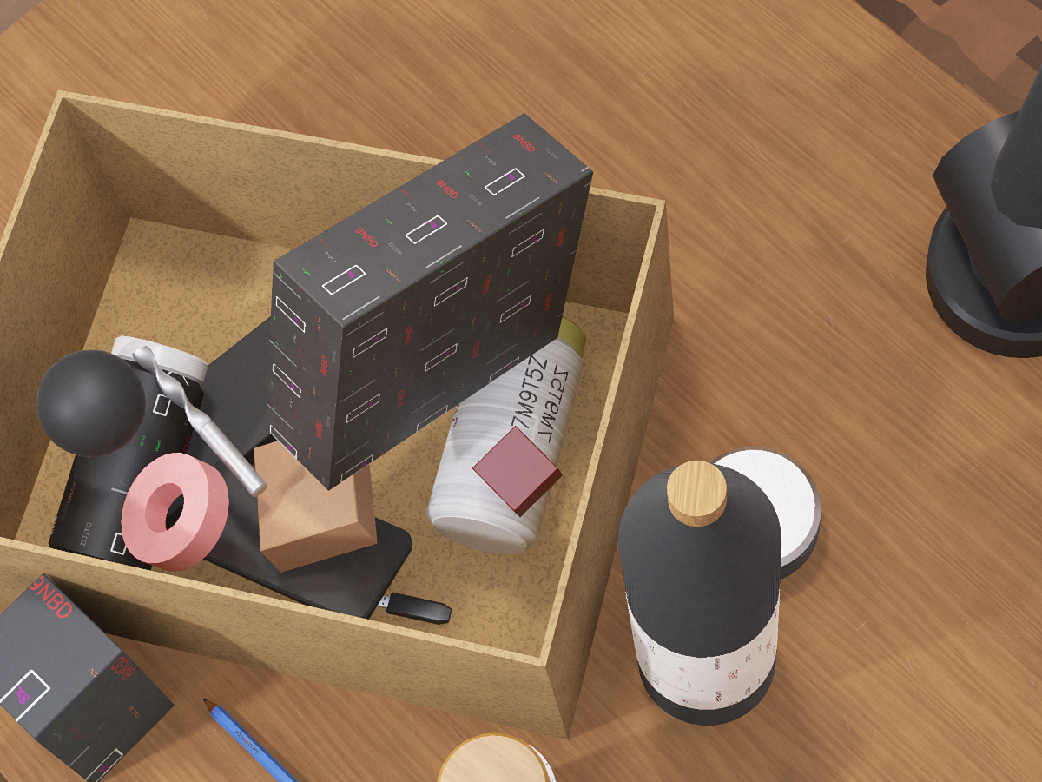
> What's the distance to the bottle at pixel <702, 590> from the camera position?
1.13 m
> depth check: pixel <235, 302> vs the box at pixel <73, 683>, which is farther
pixel <235, 302>
> Which is more close to camera, pixel <801, 546> or pixel <153, 36>?
pixel <801, 546>
> Distance of the jar at pixel <484, 423> from the lens?
1.37 m
> Give me the depth of pixel <834, 733>.
1.35 m
> What's the as-the-crow-flies distance from the box at pixel <73, 683> to the jar at pixel <484, 423>?
0.30 m
> How far from pixel <471, 487> is the bottle at pixel <702, 590>?
0.26 m
> Given pixel <140, 211> and pixel <70, 629>, return the one closer to the camera.
pixel <70, 629>
